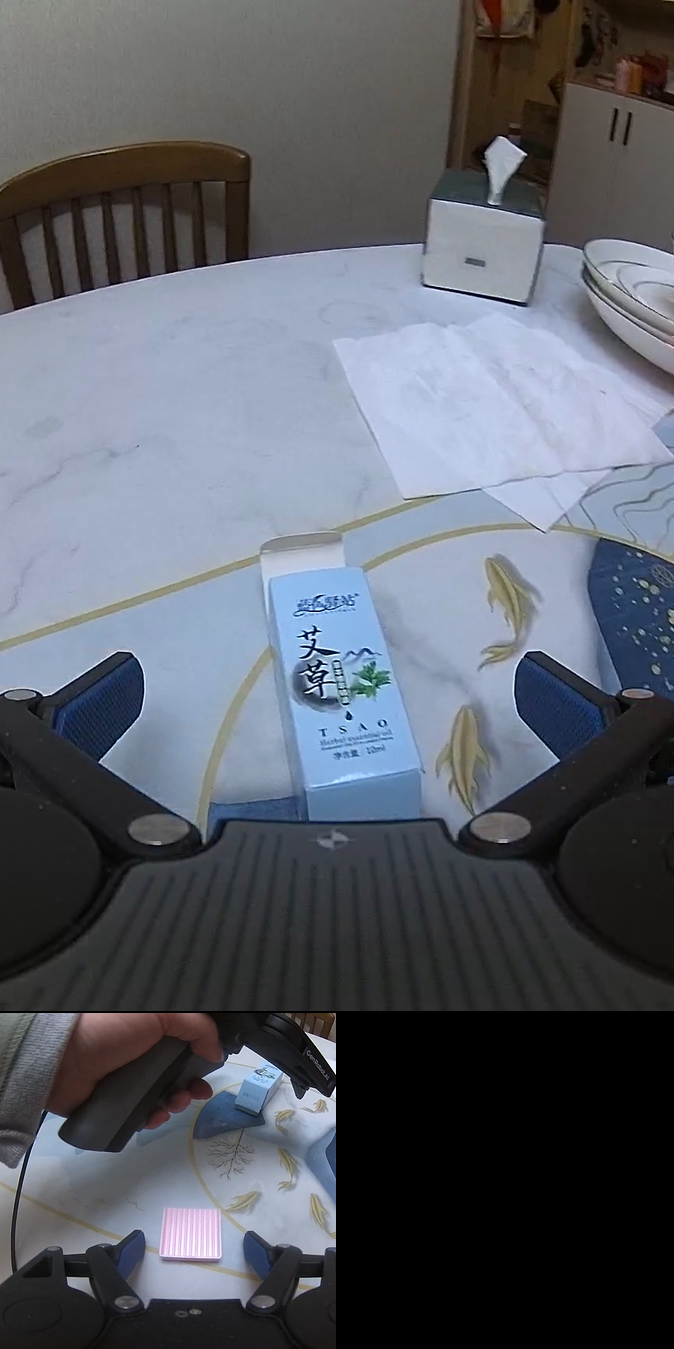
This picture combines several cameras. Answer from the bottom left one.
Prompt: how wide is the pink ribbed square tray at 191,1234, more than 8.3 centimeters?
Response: No.

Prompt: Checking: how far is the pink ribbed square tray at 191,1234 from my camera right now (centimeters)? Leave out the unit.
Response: 16.0

